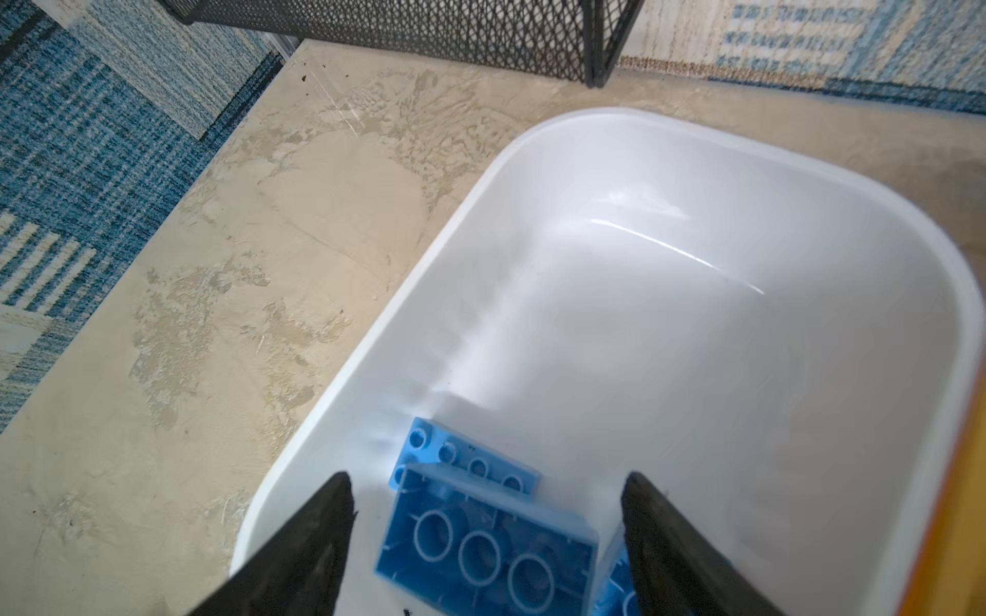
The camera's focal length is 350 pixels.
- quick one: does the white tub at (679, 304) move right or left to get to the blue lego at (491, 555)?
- left
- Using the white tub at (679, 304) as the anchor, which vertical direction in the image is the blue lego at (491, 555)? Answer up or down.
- down
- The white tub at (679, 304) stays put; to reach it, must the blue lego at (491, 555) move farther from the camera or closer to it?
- farther
